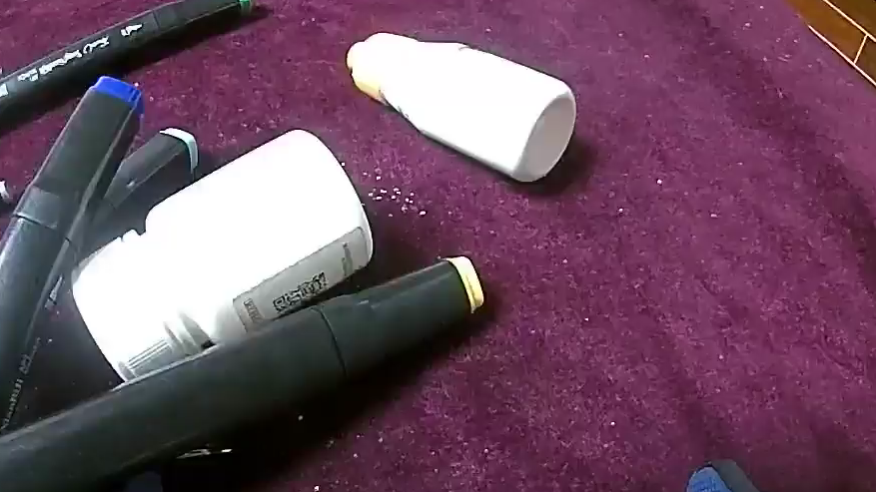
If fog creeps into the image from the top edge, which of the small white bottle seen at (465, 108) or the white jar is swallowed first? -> The small white bottle
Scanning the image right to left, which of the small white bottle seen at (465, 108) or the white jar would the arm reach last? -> The white jar
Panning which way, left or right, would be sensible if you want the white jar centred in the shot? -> Left
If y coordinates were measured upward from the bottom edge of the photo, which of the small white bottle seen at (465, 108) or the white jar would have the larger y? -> The small white bottle
